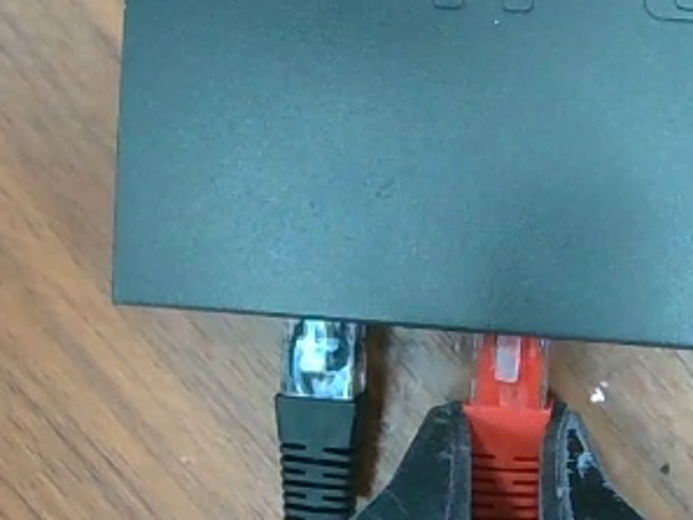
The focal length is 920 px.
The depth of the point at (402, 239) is 5.0 inches.
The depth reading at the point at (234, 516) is 6.4 inches.
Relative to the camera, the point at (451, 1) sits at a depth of 4.9 inches.
